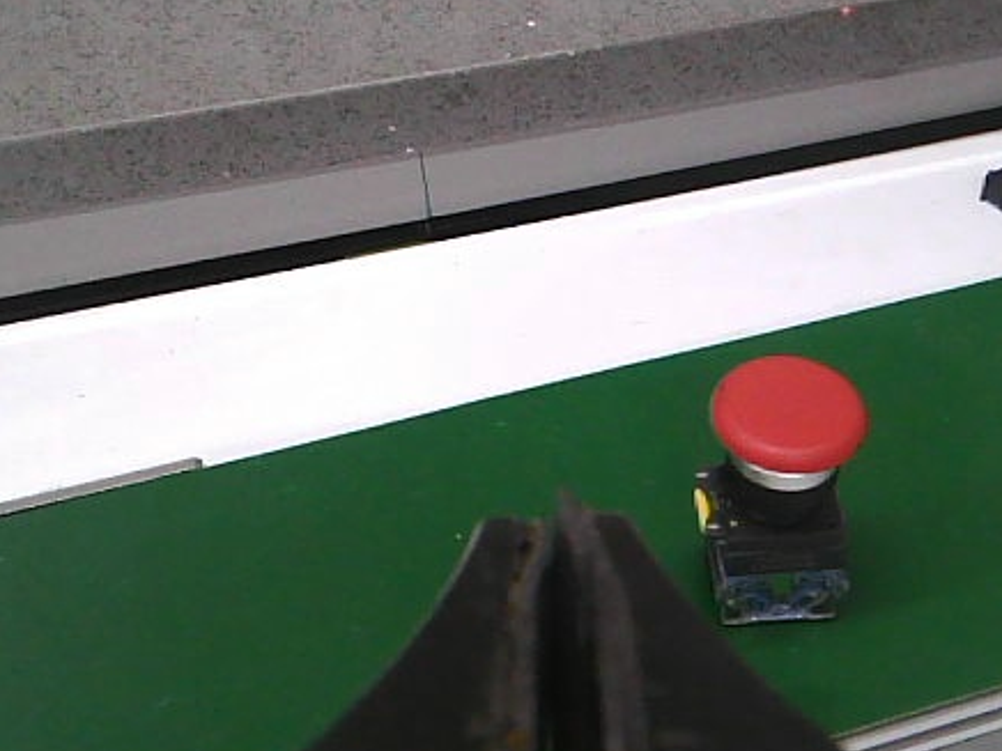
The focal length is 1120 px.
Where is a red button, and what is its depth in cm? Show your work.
Location: (787, 414)
Edges: (711, 414), (867, 414)
Size in pixels = 867 − 711 = 156 px
Physical size ≈ 3.8 cm
Distance = focal length × physical size / size in pixels = 1120 × 3.8 / 156 = 27.3 cm
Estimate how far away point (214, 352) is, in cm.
51.7
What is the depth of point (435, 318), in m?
0.53
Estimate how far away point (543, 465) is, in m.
0.37
